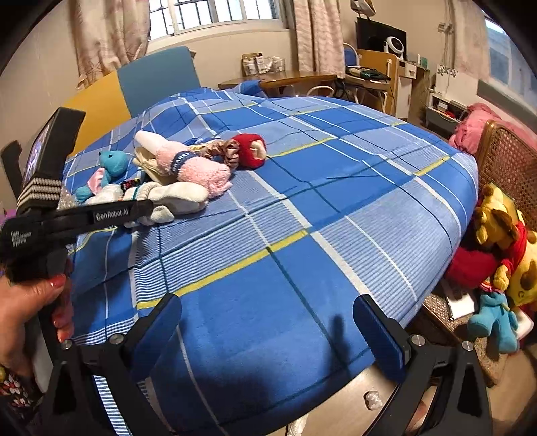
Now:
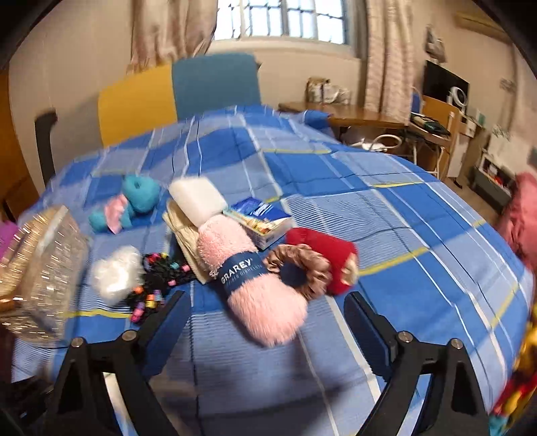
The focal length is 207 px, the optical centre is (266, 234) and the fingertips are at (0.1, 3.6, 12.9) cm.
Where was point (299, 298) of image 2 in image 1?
[222, 164]
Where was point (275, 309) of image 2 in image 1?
[204, 167]
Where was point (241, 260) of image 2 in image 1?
[183, 153]
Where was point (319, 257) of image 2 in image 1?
[231, 142]
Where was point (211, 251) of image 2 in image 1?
[165, 156]
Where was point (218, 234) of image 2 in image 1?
[168, 147]
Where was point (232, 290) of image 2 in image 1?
[179, 168]
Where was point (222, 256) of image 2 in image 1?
[171, 155]
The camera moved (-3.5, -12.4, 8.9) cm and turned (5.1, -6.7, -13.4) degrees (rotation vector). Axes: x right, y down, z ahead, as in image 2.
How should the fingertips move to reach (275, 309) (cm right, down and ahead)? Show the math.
In image 1: (204, 167)
Lens distortion: too large to triangulate
Depth by eye ≈ 14.7 cm
Right of the camera ≈ 0.7 cm
Down from the camera ≈ 5.6 cm
From the fingertips = (right, down, depth) − fingertips = (0.7, 5.6, 14.7) − (0.1, 3.6, 12.9) = (0.6, 2.0, 1.8) cm
Between the fingers? no
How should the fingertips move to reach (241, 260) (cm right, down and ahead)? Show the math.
In image 1: (183, 153)
Lens distortion: too large to triangulate
Depth by eye ≈ 16.9 cm
Right of the camera = (x − centre x) × depth / focal length = (241 − 266) × 16.9 / 207 = -2.0 cm
Down from the camera = (y − centre y) × depth / focal length = (260 − 234) × 16.9 / 207 = 2.1 cm
From the fingertips = (right, down, depth) − fingertips = (-2.0, 2.1, 16.9) − (0.1, 3.6, 12.9) = (-2.1, -1.5, 4.0) cm
Between the fingers? no
